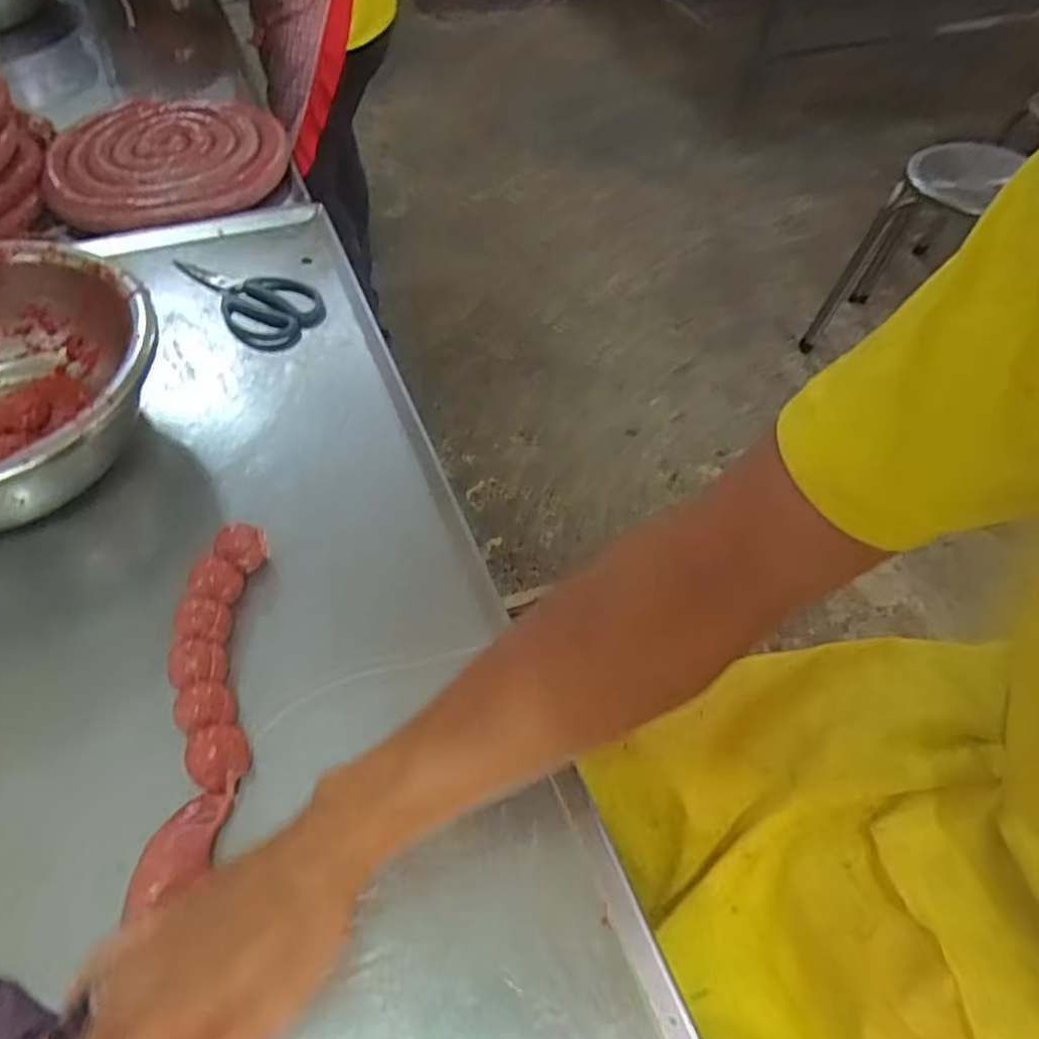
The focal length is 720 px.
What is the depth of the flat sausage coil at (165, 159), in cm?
89.3
